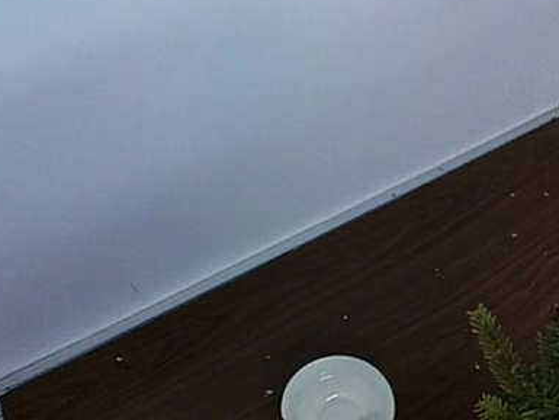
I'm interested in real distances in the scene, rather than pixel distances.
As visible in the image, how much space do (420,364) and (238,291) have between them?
26.4cm

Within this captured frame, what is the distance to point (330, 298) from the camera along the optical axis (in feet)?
2.096

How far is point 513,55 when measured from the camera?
0.719 m

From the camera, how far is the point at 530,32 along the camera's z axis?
2.297ft

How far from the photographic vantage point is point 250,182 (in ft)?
2.106

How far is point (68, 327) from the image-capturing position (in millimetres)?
642

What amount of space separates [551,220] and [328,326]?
378 mm

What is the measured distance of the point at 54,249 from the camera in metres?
0.559

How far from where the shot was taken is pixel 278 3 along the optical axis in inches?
19.70

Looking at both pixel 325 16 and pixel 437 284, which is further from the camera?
pixel 437 284

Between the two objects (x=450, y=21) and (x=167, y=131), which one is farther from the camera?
(x=450, y=21)

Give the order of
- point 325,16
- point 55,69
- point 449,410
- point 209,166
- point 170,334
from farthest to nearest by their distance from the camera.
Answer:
point 170,334 > point 209,166 > point 325,16 > point 449,410 > point 55,69

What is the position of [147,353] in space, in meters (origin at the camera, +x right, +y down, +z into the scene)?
(-0.180, 0.189, 0.622)

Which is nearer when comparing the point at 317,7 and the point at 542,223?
the point at 317,7

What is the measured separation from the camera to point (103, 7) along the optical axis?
0.423 metres

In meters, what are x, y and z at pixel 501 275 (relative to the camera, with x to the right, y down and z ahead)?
(0.300, 0.091, 0.612)

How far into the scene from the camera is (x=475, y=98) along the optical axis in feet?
2.432

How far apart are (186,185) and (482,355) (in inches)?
16.45

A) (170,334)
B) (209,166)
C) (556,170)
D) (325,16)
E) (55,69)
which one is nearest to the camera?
(55,69)

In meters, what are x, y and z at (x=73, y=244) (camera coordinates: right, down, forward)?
(-0.255, 0.042, 0.569)

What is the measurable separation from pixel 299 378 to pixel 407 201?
0.352 metres

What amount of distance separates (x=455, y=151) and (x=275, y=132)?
36.3 centimetres

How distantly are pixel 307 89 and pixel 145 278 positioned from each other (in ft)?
1.087
